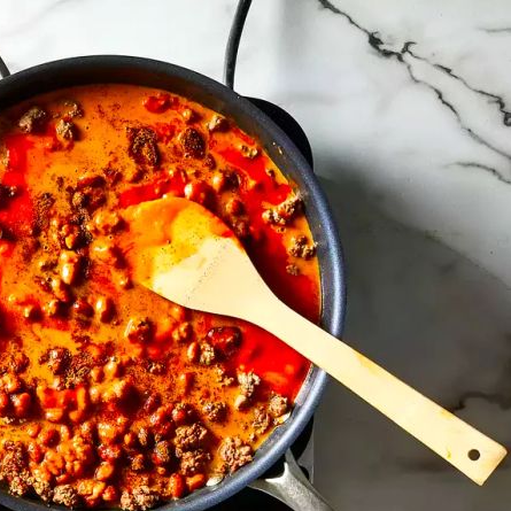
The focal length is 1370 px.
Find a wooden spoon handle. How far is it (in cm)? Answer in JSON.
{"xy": [384, 392], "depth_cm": 88.1}
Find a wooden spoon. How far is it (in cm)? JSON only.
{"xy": [238, 291], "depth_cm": 92.0}
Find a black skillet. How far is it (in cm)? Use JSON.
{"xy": [186, 85], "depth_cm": 94.6}
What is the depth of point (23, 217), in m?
0.95
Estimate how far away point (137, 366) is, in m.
0.95
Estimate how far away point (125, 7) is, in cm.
104.4
